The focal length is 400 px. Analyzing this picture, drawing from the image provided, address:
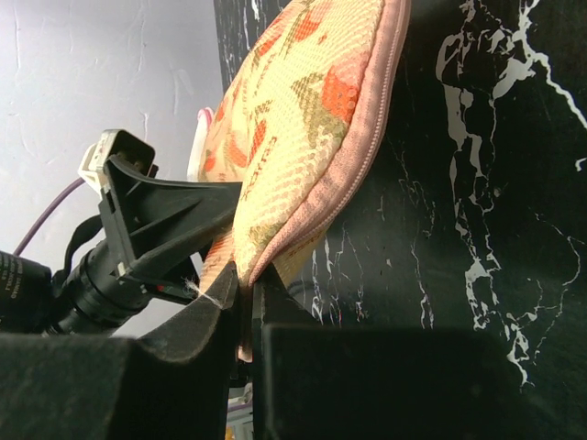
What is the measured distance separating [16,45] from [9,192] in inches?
9.33

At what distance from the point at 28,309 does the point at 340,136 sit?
0.244 m

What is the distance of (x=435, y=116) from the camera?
200 millimetres

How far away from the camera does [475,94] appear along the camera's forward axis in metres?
0.175

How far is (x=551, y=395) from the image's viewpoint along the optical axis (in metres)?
0.157

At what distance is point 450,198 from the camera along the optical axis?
197 millimetres

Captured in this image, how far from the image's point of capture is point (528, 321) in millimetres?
163

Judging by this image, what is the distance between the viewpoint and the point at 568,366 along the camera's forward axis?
14.9cm

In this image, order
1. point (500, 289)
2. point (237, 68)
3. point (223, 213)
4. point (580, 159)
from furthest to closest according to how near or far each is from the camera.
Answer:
point (237, 68), point (223, 213), point (500, 289), point (580, 159)

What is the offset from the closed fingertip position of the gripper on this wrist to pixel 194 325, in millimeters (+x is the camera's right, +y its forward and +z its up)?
(-4, -65, -3)

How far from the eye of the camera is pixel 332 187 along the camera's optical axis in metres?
0.130

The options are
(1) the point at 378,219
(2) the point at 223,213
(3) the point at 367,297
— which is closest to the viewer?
(2) the point at 223,213

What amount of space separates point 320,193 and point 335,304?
236mm

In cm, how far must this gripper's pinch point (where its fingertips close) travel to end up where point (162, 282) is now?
11.3

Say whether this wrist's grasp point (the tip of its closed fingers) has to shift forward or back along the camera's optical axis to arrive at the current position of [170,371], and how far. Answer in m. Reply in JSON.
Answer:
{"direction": "back", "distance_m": 0.105}

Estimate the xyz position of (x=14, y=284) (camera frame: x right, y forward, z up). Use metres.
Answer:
(-0.181, 0.245, -0.042)

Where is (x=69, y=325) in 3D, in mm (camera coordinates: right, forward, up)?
(-160, 272, -76)

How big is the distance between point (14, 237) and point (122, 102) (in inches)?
11.55

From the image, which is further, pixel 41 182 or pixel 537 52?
pixel 41 182

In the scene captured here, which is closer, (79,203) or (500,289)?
(500,289)

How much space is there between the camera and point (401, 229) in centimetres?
24.0

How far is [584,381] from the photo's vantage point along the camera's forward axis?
144 millimetres

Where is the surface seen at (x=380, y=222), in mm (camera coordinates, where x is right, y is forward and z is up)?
(56, 262, -2)

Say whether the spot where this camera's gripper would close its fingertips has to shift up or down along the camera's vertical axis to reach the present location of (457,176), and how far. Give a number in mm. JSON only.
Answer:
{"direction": "up", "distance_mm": 40}

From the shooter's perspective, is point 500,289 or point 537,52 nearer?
point 537,52

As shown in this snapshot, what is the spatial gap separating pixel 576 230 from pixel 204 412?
0.459 ft

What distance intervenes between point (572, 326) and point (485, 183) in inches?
2.51
